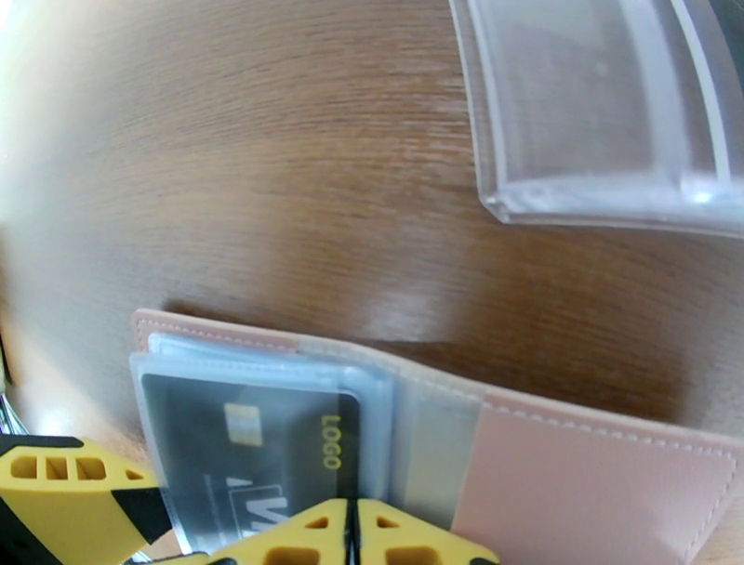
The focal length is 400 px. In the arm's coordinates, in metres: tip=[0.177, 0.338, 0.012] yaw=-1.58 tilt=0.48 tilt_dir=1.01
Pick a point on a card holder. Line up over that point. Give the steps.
Card holder: pixel (540, 479)
Where the gripper would land: (376, 500)
Error right in the image: about 0.037 m
Error up in the image: about 0.026 m
Image right, in the arm's axes = (cos(yaw), sin(yaw)) = (cos(-1.58), sin(-1.58)) = (-0.009, -1.000)
Image up, in the arm's axes = (-sin(yaw), cos(yaw)) = (1.000, -0.009)
Move = error right * image right + error up * image up = 0.037 * (-0.009, -1.000) + 0.026 * (1.000, -0.009) = (0.026, -0.037) m
Target = tip + move = (0.177, 0.338) + (0.026, -0.037) = (0.203, 0.301) m
Distance to move = sqrt(0.026^2 + (-0.037)^2) = 0.045 m
Already lined up (within 0.02 m)? 0.045 >= 0.02, so no
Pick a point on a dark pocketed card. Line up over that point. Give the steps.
Dark pocketed card: pixel (251, 455)
Where the gripper would land: (376, 500)
Error right in the image: about -0.024 m
Error up in the image: about 0.017 m
Image right, in the arm's axes = (cos(yaw), sin(yaw)) = (cos(-1.58), sin(-1.58)) = (-0.009, -1.000)
Image up, in the arm's axes = (-sin(yaw), cos(yaw)) = (1.000, -0.009)
Move = error right * image right + error up * image up = -0.024 * (-0.009, -1.000) + 0.017 * (1.000, -0.009) = (0.017, 0.024) m
Target = tip + move = (0.177, 0.338) + (0.017, 0.024) = (0.194, 0.362) m
Distance to move = sqrt(0.017^2 + 0.024^2) = 0.029 m
Already lined up (within 0.02 m)? 0.029 >= 0.02, so no
